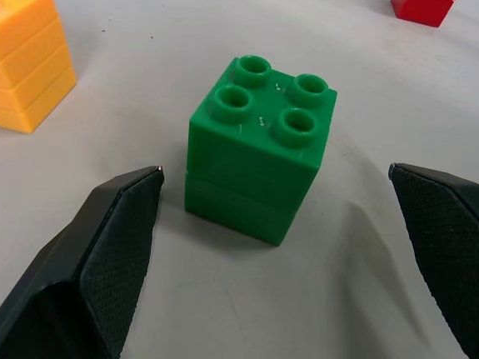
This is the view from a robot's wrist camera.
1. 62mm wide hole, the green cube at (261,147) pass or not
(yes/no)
yes
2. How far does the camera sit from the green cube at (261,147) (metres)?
0.076m
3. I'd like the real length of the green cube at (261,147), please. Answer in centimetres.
4.8cm
